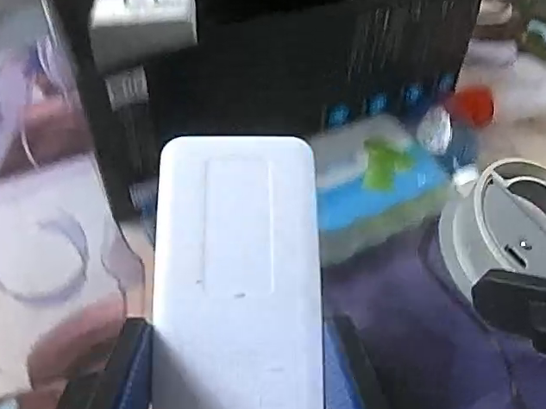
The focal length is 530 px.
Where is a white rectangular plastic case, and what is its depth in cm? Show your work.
Position in the image: (235, 297)
Endpoints: (153, 309), (321, 309)
Span in the image = 321 − 153 = 168 px
Actual span ≈ 3.9 cm
Distance from the camera = focal length × actual span / span in the image = 530 × 3.9 / 168 = 12.3 cm
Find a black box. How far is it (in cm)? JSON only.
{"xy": [330, 20], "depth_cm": 17.8}
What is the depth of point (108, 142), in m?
0.174
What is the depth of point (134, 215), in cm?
20.4
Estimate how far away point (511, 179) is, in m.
0.153
